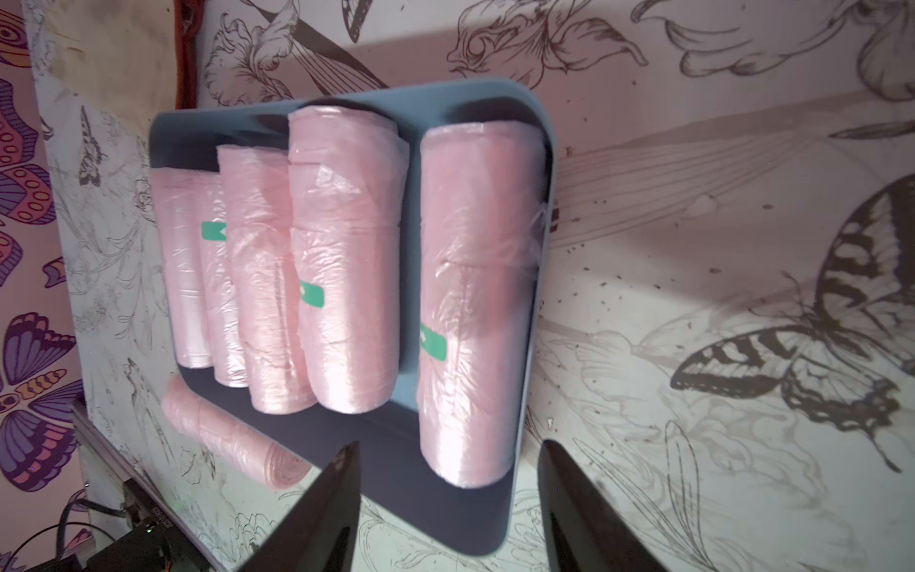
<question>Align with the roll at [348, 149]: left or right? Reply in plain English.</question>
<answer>Confirmed: left.</answer>
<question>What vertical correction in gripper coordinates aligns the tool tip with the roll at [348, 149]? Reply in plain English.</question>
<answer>For the arm to point straight at the roll at [348, 149], its up/down shift in the tool frame is 2.9 inches up.</answer>
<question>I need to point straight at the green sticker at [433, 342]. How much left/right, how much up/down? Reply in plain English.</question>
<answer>0.3 inches to the left and 0.4 inches up, roughly.</answer>
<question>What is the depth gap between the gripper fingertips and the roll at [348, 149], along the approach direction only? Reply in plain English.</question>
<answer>3.2 inches along the approach axis.</answer>
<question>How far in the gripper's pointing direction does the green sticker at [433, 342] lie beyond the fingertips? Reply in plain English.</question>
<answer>About 1.7 inches along the axis.</answer>
